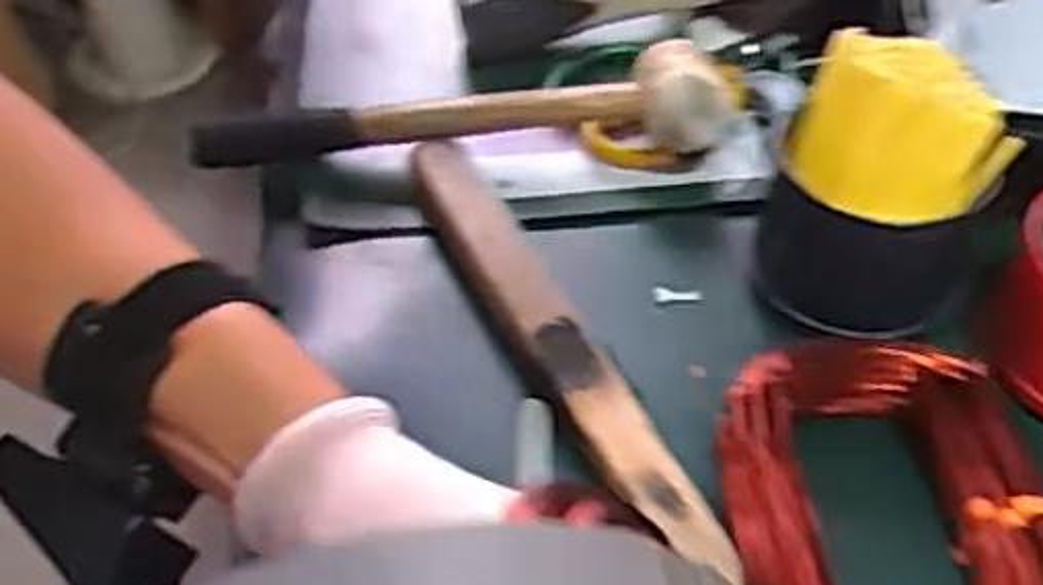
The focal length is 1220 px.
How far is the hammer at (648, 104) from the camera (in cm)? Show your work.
Edge pixels: (194, 131), (738, 117)
True span across the line of sight: about 27.0 cm
Span in pixels = sqrt((738 - 194)^2 + (131 - 117)^2) = 544 px
Depth = focal length * true span / span in pixels = 1220 * 27.0 / 544 = 60.6 cm
